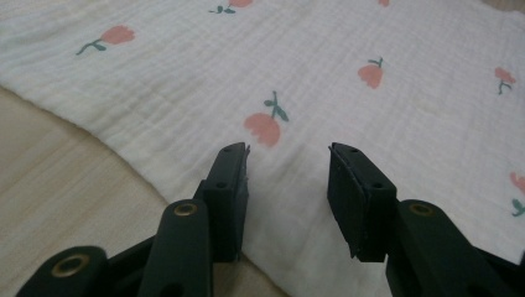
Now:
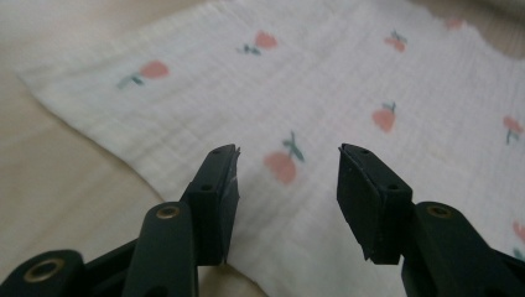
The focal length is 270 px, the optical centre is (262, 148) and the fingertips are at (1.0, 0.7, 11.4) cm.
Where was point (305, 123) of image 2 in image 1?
[287, 81]
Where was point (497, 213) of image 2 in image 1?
[493, 164]
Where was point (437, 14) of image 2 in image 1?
out of view
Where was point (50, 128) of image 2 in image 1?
out of view
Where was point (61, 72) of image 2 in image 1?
[7, 40]
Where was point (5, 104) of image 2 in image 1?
out of view
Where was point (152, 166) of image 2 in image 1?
[120, 134]
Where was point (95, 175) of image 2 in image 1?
[53, 146]
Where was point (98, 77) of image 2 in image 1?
[52, 44]
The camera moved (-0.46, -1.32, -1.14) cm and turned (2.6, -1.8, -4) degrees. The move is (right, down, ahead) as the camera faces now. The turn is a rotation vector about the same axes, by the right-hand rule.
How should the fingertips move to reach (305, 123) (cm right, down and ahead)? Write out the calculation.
In image 1: (287, 81)
Lens distortion: small
Corrected for the turn = (287, 81) rotated by (-2.6, 1.8, 4) degrees = (299, 96)
Disparity in y = 96 - 123 = -27 px
Pixels from centre = 96 - 148 = -52 px
Depth = (focal length · move down - pixels from centre · move ahead) / disparity = (270 · (-1.32) - (-52) · (-1.14)) / (-27) = (-356.4 - 59.28) / (-27) = -415.68 / (-27) = 15.4 cm
Right of the camera = (x - centre x) · depth / focal length = (305 - 262) · 15.4 / 270 = 2.5 cm
Down from the camera = (y - centre y) · depth / focal length = (123 - 148) · 15.4 / 270 = -1.4 cm
From the fingertips = (right, down, depth) - fingertips = (2.5, -1.4, 15.4) - (1.0, 0.7, 11.4) = (1.5, -2.1, 4.0) cm
Would closing now pinch that exact spot? no
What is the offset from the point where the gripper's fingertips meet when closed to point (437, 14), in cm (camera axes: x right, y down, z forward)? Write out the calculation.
In image 1: out of view, so can't triangulate
Depth by eye ≈ 25.6 cm
Right of the camera ≈ 16.8 cm
Down from the camera ≈ -12.9 cm
From the fingertips = (right, down, depth) - fingertips = (16.8, -12.9, 25.6) - (1.0, 0.7, 11.4) = (15.8, -13.6, 14.2) cm
Would closing now pinch that exact spot? no
